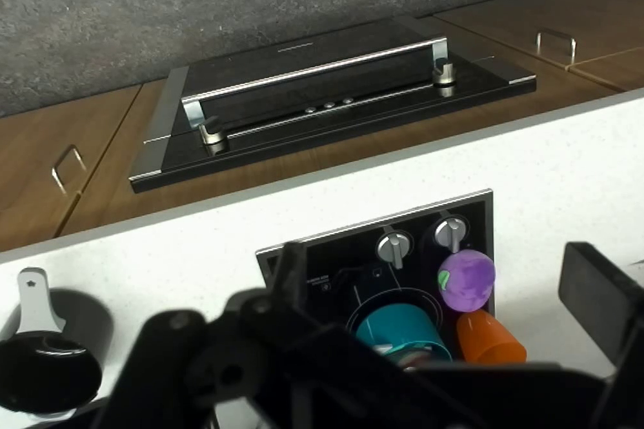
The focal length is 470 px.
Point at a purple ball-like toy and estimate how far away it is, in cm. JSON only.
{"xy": [465, 269], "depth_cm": 56.5}
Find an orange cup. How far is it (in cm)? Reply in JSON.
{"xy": [491, 347], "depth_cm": 59.8}
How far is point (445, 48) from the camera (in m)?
0.768
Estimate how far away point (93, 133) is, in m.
0.930
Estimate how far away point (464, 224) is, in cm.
58.1
